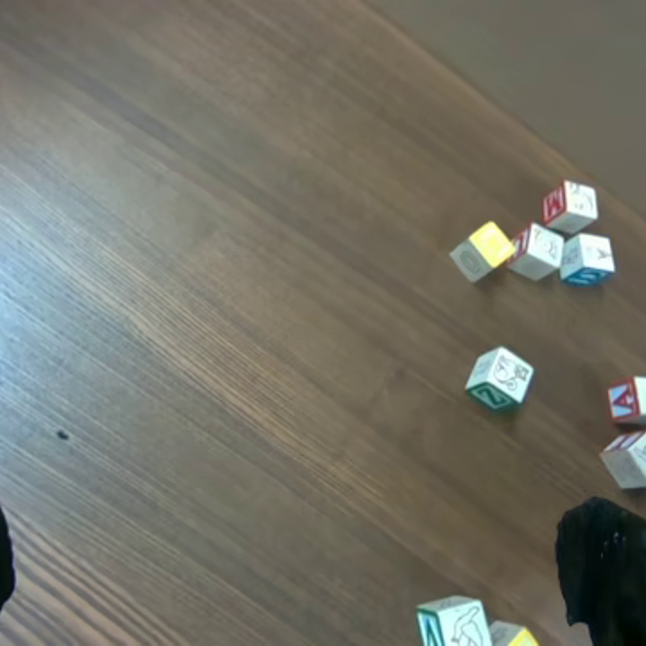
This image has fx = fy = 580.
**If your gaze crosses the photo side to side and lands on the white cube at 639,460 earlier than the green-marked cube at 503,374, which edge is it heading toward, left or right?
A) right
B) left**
B

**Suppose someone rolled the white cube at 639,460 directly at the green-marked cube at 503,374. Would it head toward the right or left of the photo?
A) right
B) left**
B

